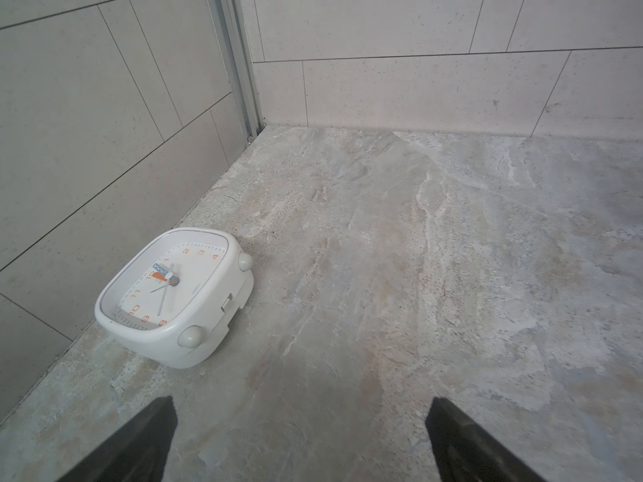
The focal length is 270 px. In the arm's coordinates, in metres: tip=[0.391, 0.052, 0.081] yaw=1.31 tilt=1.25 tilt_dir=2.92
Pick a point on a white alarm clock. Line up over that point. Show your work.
White alarm clock: at (167, 305)
Where the gripper would land: (314, 458)
Gap right in the image ≈ -0.090 m
Gap up in the image ≈ 0.074 m
Image right, in the arm's axes = (cos(yaw), sin(yaw)) = (cos(1.31), sin(1.31)) = (0.258, 0.966)
Image up, in the arm's axes = (-sin(yaw), cos(yaw)) = (-0.966, 0.258)
Move = gap right × image right + gap up × image up = -0.090 × (0.258, 0.966) + 0.074 × (-0.966, 0.258) = (-0.095, -0.068) m
Target = tip + move = (0.391, 0.052) + (-0.095, -0.068) = (0.296, -0.016) m
Distance to move = √((-0.095)² + (-0.068)²) = 0.117 m
Lined up already (within 0.02 m)? 0.117 ≥ 0.02, so no
